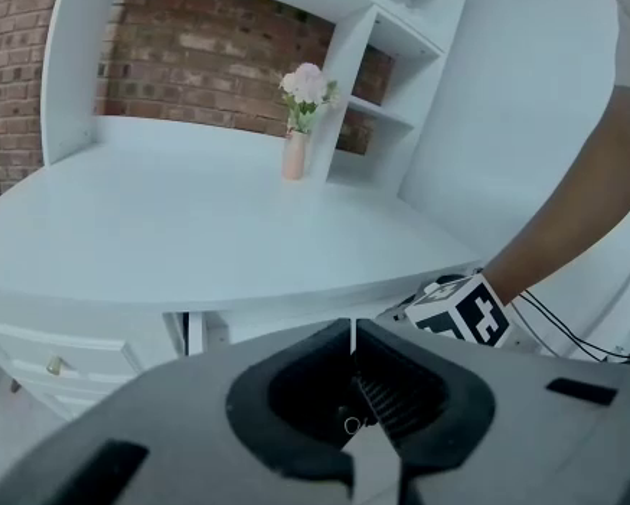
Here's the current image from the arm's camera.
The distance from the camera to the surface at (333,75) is 48.3 centimeters.
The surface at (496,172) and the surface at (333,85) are 66.7 centimeters apart.
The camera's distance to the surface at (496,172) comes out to 59.7 centimeters.
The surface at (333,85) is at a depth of 41.9 centimeters.
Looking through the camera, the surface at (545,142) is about 41.2 centimeters away.
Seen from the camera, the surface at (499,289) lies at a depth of 20.8 centimeters.
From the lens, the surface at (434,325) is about 19.0 centimeters away.
